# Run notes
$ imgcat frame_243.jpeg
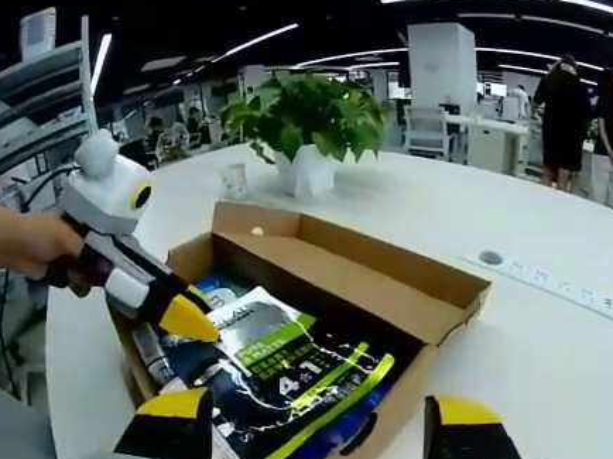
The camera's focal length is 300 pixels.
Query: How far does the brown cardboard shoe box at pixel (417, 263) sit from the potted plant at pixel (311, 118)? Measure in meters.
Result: 0.400 m
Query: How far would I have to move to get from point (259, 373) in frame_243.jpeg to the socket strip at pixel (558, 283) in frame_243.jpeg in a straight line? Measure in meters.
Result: 0.423 m
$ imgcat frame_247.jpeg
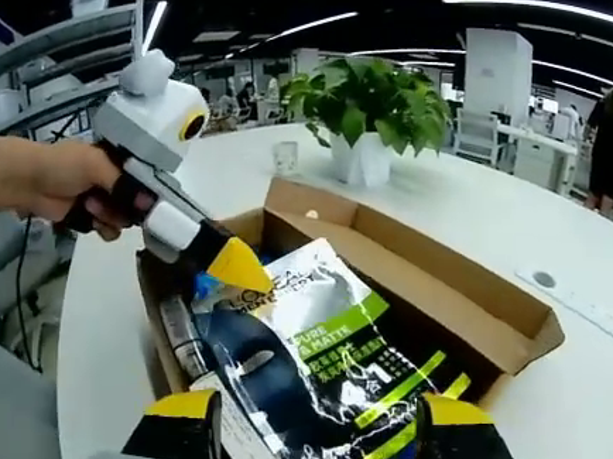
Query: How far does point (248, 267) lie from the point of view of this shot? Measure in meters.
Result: 0.193 m
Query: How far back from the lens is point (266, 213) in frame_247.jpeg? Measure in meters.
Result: 0.335 m
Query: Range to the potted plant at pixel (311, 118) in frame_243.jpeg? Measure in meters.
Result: 0.601 m
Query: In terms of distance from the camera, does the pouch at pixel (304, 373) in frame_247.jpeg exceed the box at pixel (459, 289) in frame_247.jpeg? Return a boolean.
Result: false
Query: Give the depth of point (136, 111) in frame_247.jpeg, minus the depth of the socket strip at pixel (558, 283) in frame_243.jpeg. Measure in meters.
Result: -0.151 m
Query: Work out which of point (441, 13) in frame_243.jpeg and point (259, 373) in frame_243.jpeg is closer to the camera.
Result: point (259, 373) in frame_243.jpeg
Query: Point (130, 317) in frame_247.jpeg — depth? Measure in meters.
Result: 0.304 m
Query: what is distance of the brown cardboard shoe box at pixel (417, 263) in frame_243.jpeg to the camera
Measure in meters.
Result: 0.333 m
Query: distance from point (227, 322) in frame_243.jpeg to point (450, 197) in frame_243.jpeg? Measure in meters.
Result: 0.602 m
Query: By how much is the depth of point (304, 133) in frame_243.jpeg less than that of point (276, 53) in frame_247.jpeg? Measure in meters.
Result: 5.418 m
